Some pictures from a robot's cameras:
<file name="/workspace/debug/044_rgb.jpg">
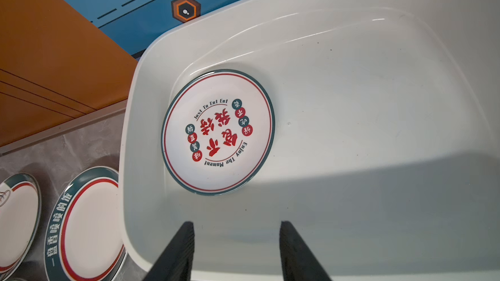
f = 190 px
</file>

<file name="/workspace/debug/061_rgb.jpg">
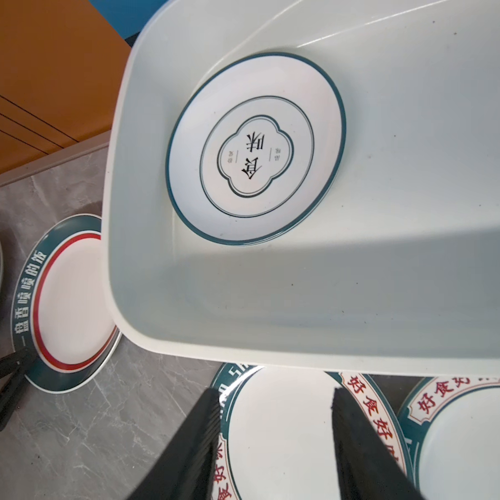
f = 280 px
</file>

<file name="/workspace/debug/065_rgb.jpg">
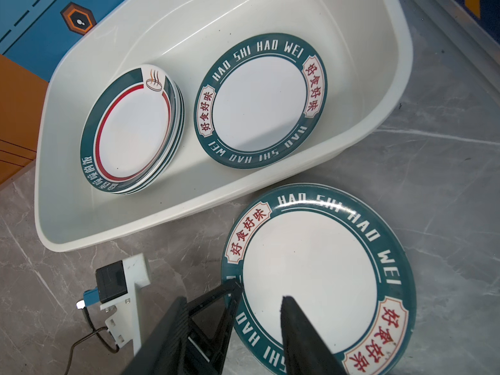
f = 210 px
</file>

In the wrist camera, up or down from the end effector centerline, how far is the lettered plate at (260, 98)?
54 millimetres up
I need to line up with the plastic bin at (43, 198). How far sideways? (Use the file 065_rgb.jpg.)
270 millimetres to the left
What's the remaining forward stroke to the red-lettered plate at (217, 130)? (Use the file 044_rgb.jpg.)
218 millimetres
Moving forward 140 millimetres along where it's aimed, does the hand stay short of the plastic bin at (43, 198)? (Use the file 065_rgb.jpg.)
Yes
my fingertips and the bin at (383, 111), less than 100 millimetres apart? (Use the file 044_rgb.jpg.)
No
